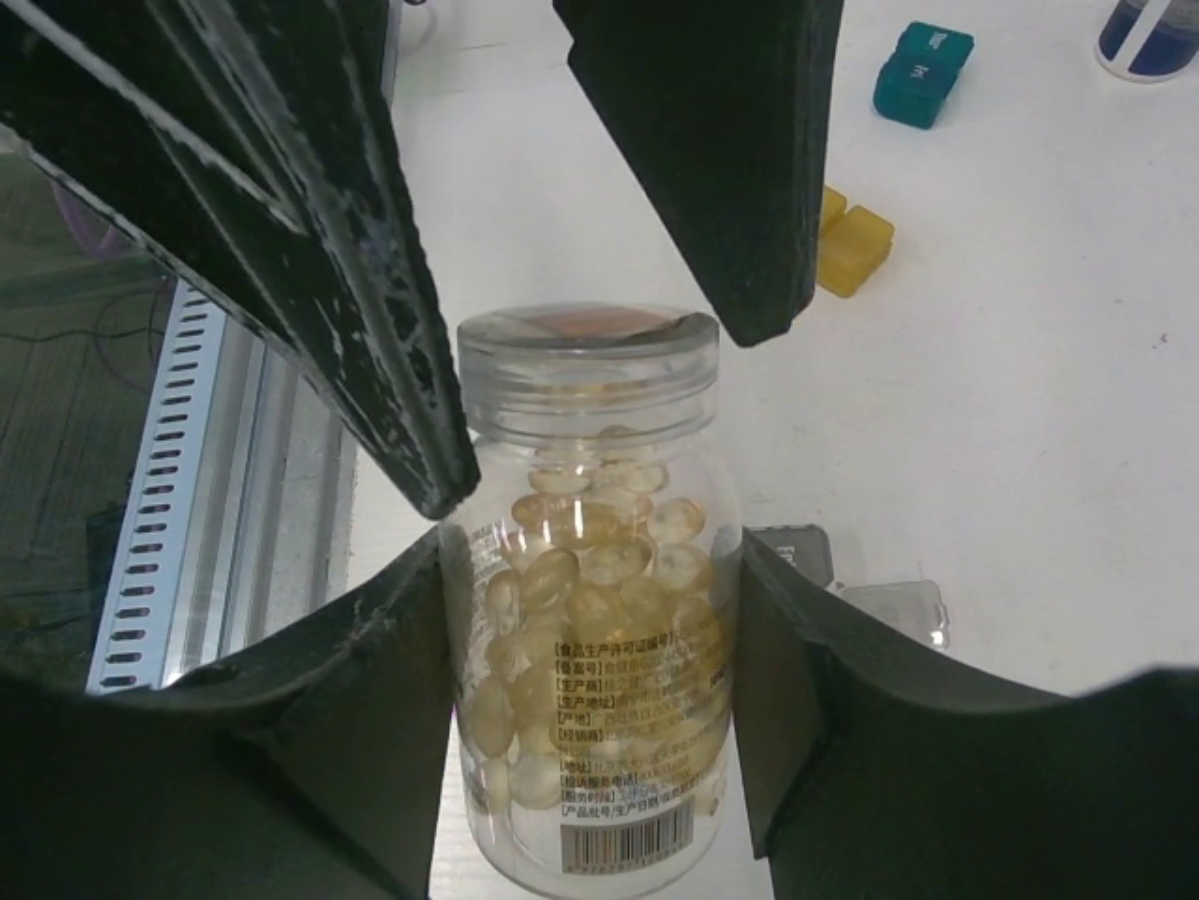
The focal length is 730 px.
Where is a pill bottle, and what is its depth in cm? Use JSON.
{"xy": [592, 548], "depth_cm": 10.1}
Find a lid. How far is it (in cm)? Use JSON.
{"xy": [551, 374], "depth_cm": 9.5}
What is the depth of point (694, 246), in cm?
12.8
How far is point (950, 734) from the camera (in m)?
0.05
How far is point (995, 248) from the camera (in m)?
0.39
